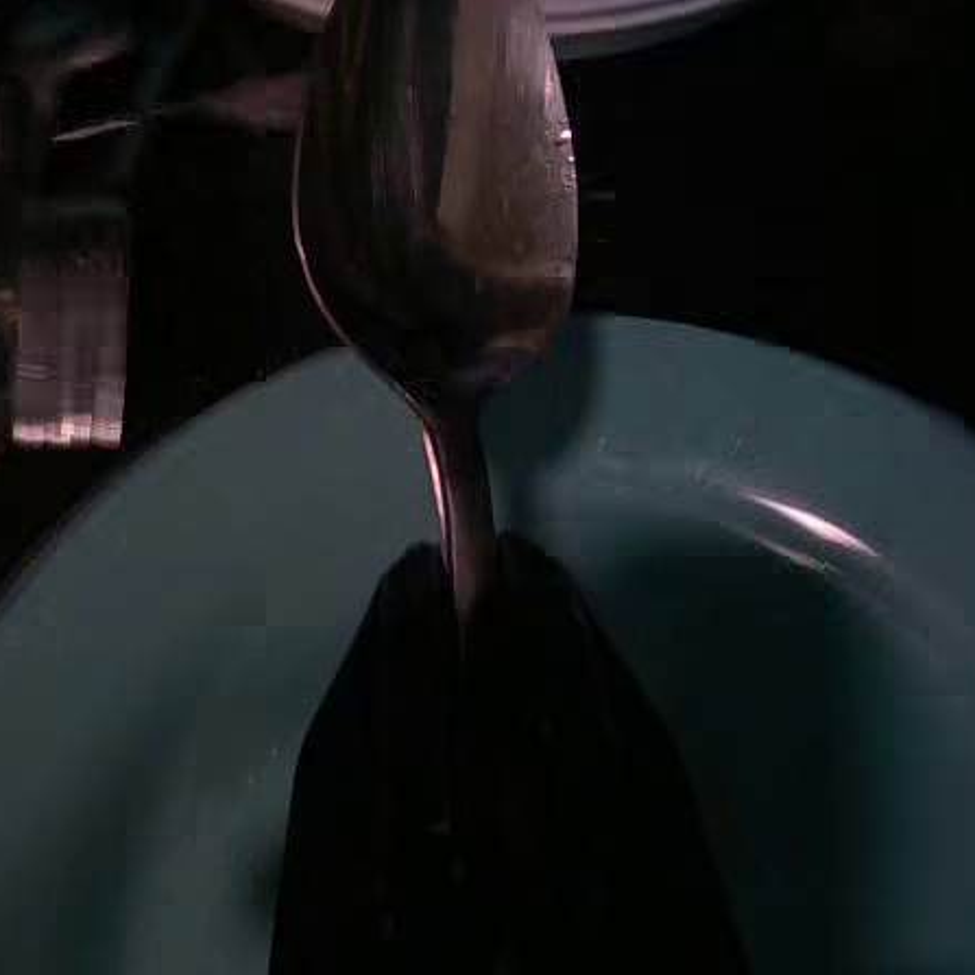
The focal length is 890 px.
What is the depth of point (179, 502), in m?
0.154
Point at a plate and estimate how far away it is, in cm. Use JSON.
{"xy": [849, 598], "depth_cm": 14.6}
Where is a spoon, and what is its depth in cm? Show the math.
Pixel: (489, 278)
Opposite edges: (308, 277), (572, 277)
Span in pixels = 572 − 308 = 264 px
Real span ≈ 3.4 cm
Distance from the camera = focal length × real span / span in pixels = 890 × 3.4 / 264 = 11.5 cm
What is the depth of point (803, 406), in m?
0.154
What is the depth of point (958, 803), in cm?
12.9
